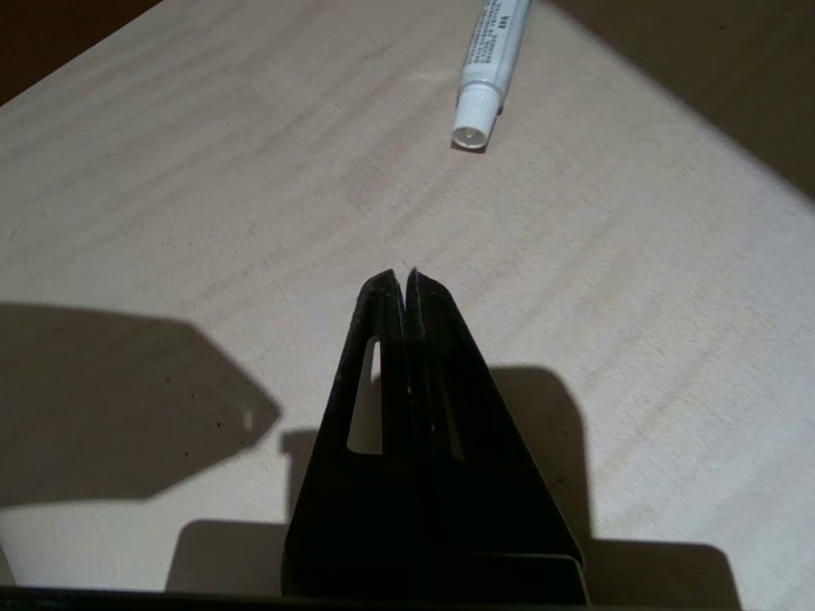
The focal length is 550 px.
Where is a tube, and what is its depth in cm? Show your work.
Location: (486, 77)
Edge pixels: (463, 66), (511, 78)
Span in the image = √((511 − 463)² + (78 − 66)²) = 49 px
True span ≈ 1.2 cm
Distance from the camera = focal length × true span ÷ span in the image = 550 × 1.2 ÷ 49 = 13.5 cm
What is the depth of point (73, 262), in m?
0.14
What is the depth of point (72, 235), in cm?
14.6
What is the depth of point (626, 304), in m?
0.12
